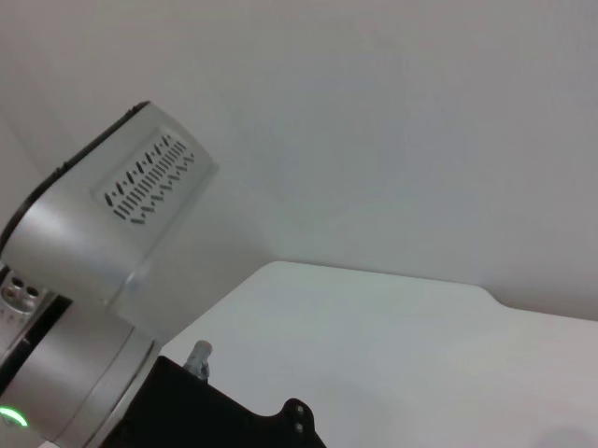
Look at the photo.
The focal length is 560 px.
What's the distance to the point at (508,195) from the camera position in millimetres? I'd say 460 millimeters.
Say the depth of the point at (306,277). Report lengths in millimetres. It's about 761 millimeters away.
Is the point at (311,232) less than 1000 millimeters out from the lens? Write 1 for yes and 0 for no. 1
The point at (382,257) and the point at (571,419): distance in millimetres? I'd say 299 millimeters.
